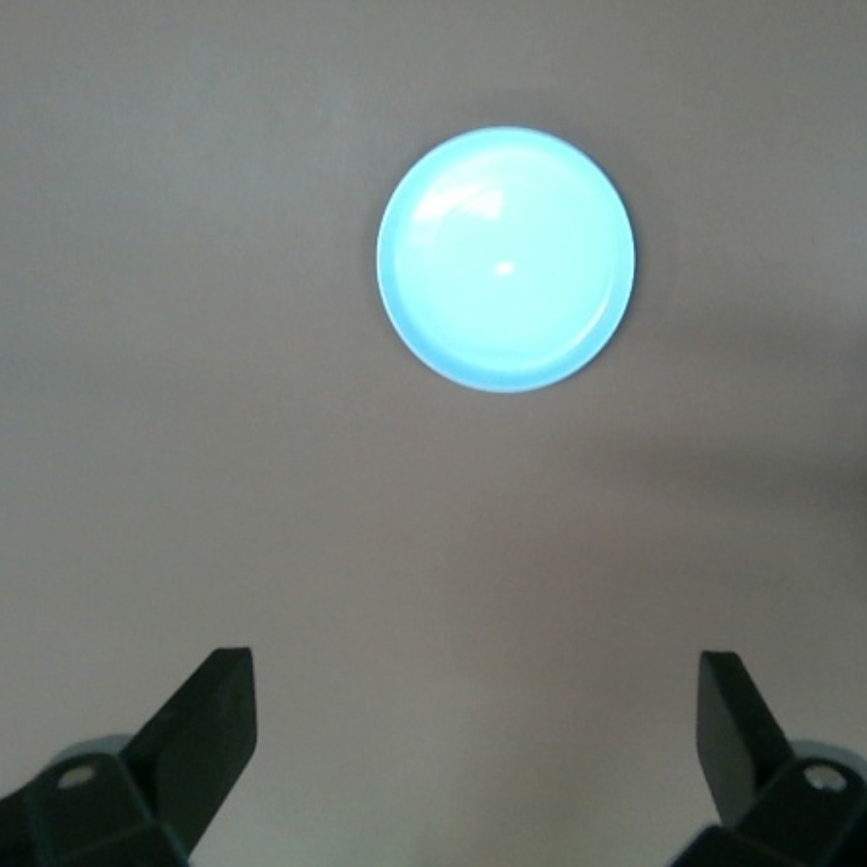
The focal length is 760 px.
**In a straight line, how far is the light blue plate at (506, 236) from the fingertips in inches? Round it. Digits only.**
17

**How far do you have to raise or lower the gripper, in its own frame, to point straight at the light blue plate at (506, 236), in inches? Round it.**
6 up

